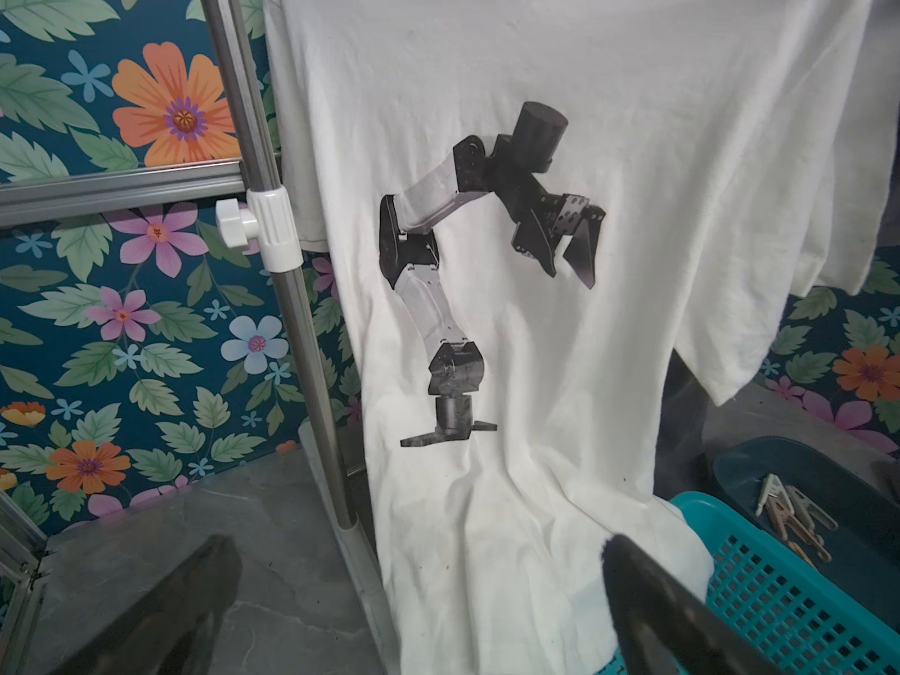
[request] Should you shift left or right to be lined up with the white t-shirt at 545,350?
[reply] right
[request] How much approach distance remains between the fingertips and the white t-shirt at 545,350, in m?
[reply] 0.302
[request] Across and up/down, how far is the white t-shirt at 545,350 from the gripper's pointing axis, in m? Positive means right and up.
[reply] 0.132, -0.108
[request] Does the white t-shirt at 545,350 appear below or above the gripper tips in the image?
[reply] above
